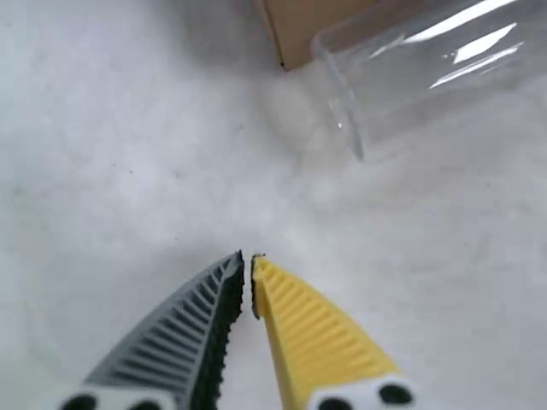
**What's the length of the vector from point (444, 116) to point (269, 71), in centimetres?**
6.6 centimetres

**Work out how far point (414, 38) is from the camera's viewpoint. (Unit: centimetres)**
14.0 centimetres

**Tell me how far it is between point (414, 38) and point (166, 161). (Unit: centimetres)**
10.3 centimetres

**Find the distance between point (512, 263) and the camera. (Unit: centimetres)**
13.4 centimetres

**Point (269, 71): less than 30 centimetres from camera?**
Yes

